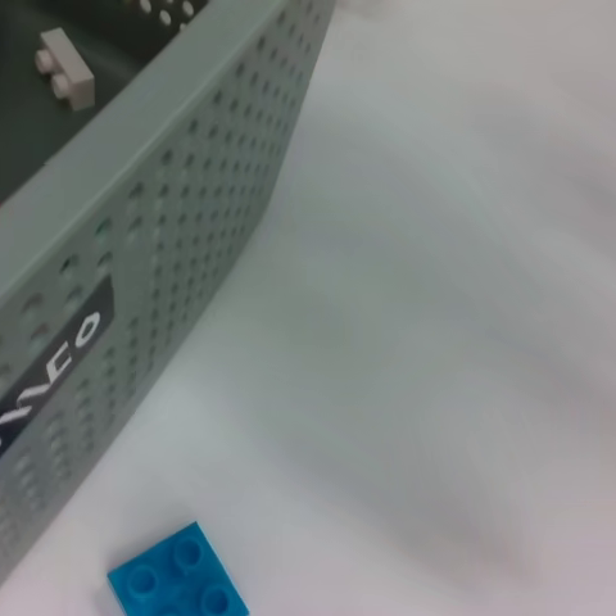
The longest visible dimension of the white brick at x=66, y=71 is 3.5 cm.
